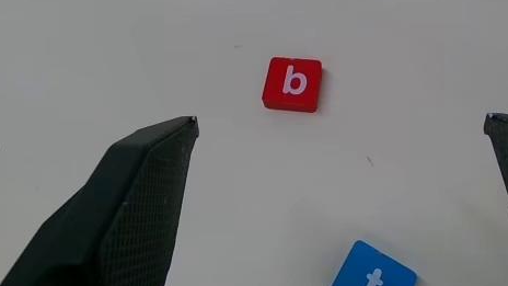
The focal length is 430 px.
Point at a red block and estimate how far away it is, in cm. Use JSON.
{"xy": [293, 81], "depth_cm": 25.6}
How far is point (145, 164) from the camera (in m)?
0.07
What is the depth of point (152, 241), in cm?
7.3
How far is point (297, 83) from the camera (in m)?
0.26
